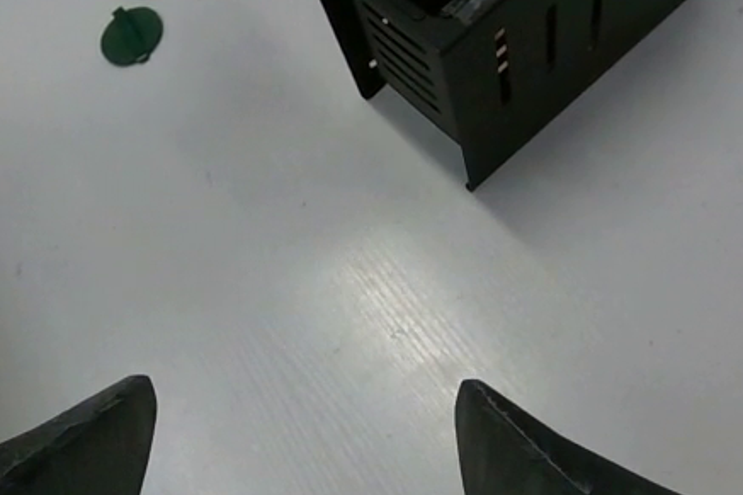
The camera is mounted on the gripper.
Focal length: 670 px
Q: Teleop check — nudging the hand 100 mm forward, would it still be short of the black slotted organizer box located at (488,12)? True or false?
A: true
Q: How should I move, left or right, to get my gripper in line with the black slotted organizer box?
A: right
